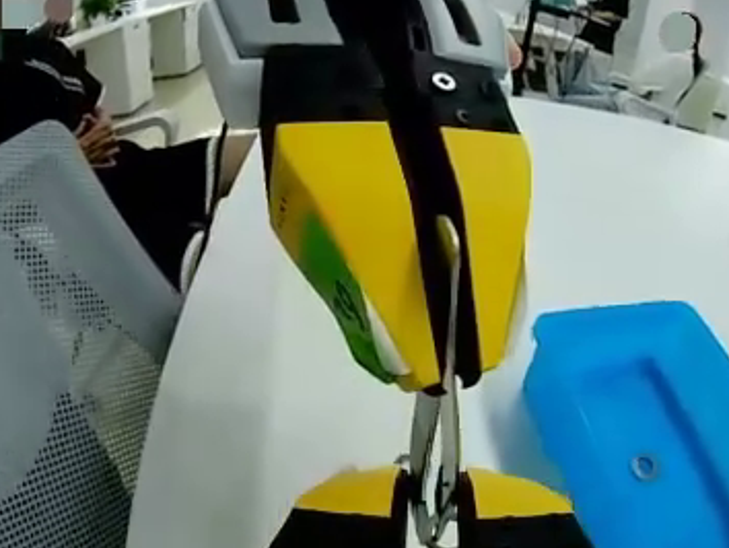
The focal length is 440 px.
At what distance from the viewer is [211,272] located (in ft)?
1.053

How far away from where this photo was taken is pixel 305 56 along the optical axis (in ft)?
0.263

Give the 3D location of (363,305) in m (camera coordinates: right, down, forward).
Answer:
(0.000, 0.005, 0.070)

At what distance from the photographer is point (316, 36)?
0.082 m

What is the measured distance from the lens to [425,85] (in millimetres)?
86

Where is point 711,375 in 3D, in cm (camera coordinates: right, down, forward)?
(20.7, 6.4, 19.7)

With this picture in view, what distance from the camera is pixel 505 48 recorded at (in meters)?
0.099

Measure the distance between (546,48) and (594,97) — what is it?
36.8 centimetres

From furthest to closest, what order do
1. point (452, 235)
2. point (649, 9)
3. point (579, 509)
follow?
point (649, 9) > point (579, 509) > point (452, 235)

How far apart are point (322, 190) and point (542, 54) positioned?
241.3 cm

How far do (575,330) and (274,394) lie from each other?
174 millimetres

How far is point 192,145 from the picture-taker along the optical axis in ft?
2.887

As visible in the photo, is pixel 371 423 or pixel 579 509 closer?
pixel 579 509

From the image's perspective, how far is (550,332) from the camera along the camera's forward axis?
0.214m

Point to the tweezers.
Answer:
[452,429]

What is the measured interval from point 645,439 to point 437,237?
0.223 m

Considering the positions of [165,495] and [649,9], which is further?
[649,9]

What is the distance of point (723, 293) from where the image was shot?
1.022 feet
